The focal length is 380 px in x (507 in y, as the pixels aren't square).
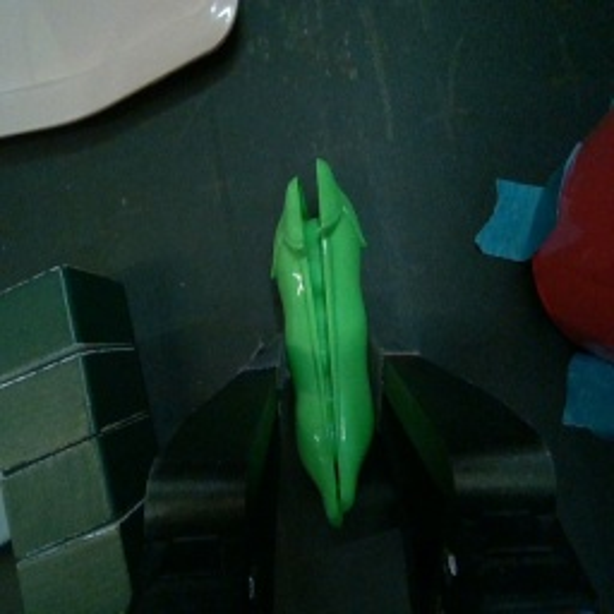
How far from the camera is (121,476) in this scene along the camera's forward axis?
12.5cm

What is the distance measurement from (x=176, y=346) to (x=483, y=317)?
0.402ft

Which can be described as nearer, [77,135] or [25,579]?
[25,579]

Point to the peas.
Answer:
(320, 336)

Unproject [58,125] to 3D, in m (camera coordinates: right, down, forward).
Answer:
(-0.105, -0.056, 0.156)

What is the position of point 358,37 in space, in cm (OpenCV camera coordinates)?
(2.1, -8.4, 15.6)

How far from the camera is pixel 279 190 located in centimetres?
15.4

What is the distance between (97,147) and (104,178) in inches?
0.43

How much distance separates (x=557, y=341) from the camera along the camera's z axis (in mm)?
145

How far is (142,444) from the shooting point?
141 millimetres

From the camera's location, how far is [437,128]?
0.15 metres

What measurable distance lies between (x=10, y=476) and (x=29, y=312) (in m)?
0.04

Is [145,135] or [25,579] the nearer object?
[25,579]

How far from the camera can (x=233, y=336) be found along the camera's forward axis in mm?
152

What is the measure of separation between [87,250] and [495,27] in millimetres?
183

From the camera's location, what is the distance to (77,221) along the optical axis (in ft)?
0.52

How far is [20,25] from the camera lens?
0.16 metres

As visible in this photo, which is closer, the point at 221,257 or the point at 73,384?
the point at 73,384
